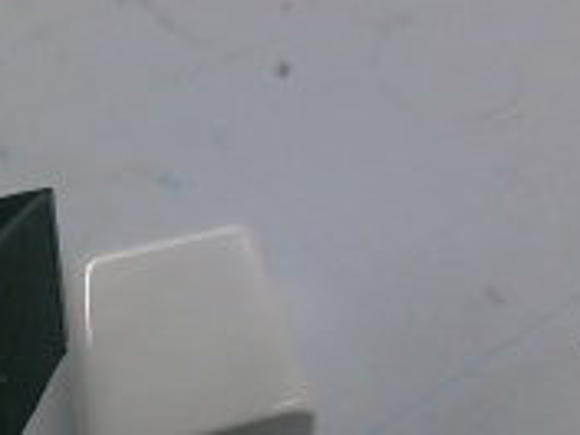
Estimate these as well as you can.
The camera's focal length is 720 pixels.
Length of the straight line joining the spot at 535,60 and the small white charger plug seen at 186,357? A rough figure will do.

~16 cm

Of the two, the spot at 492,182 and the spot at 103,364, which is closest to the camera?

the spot at 103,364

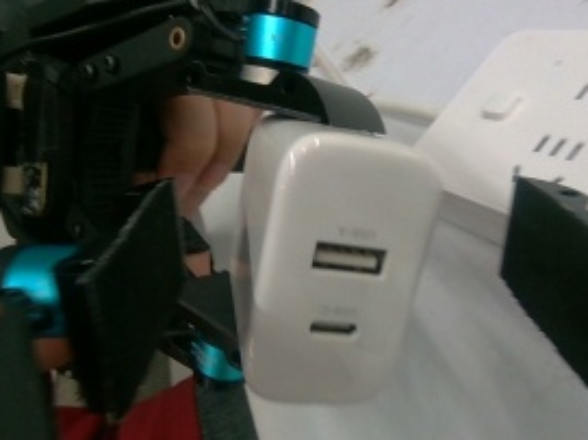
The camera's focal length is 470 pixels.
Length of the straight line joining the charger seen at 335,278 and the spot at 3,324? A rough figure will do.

~5 cm

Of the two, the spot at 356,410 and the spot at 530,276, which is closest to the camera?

the spot at 530,276

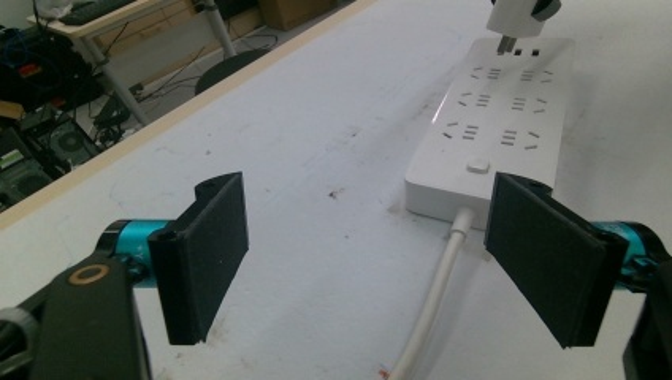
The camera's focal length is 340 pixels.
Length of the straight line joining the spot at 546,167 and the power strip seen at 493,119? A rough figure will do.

~6 cm

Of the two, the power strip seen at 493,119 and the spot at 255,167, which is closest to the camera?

the power strip seen at 493,119

